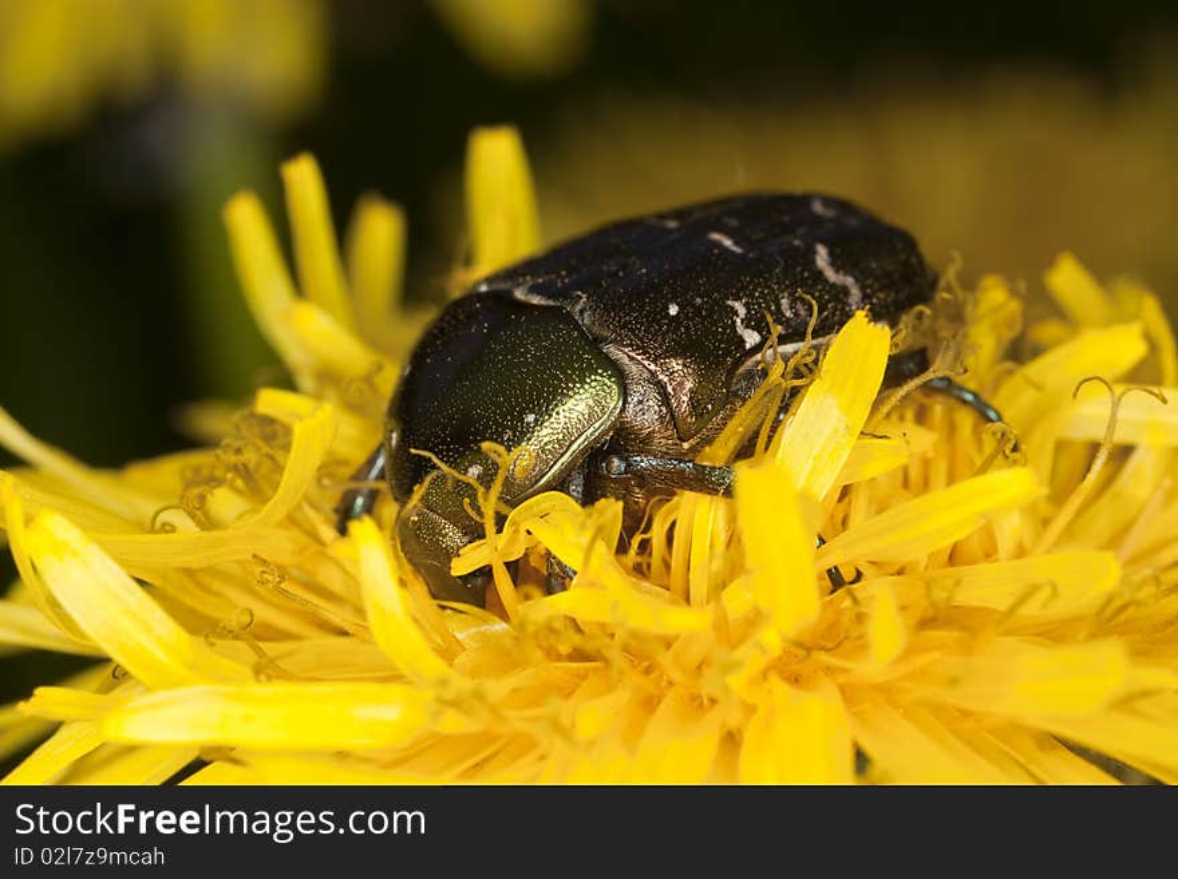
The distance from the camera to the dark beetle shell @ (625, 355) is 6.2 centimeters.
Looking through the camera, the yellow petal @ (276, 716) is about 5.5 centimeters away.
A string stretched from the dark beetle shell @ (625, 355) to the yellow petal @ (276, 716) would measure 1.4 centimeters.
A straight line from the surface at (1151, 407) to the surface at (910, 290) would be 0.8 centimeters long.
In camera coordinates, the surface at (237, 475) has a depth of 6.9 centimeters.
